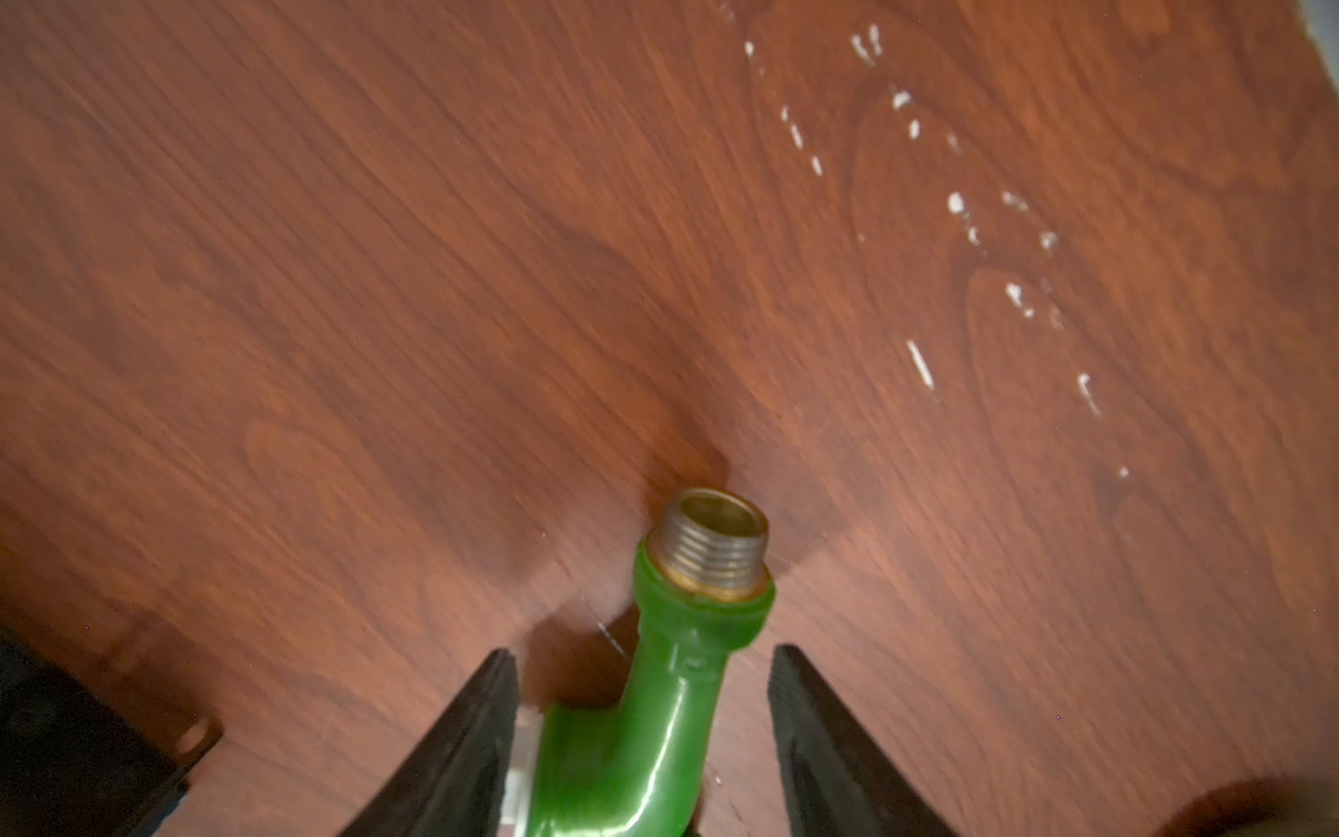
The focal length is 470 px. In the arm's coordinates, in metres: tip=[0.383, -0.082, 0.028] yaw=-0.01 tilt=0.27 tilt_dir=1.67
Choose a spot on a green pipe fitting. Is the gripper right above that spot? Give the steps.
Green pipe fitting: at (681, 695)
Going straight down, the gripper lands at: (654, 681)
Error right in the image: about 0.006 m
Error up in the image: about 0.001 m
Image right, in the arm's axes = (cos(yaw), sin(yaw)) = (cos(-0.01), sin(-0.01)) = (1.000, -0.010)
Image up, in the arm's axes = (-sin(yaw), cos(yaw)) = (0.010, 1.000)
Move = error right * image right + error up * image up = 0.006 * (1.000, -0.010) + 0.001 * (0.010, 1.000) = (0.006, 0.001) m
Goal = tip + move = (0.383, -0.082) + (0.006, 0.001) = (0.389, -0.081) m
Distance to move = sqrt(0.006^2 + 0.001^2) = 0.006 m
Lined up (within 0.02 m)? 0.006 < 0.02, so yes
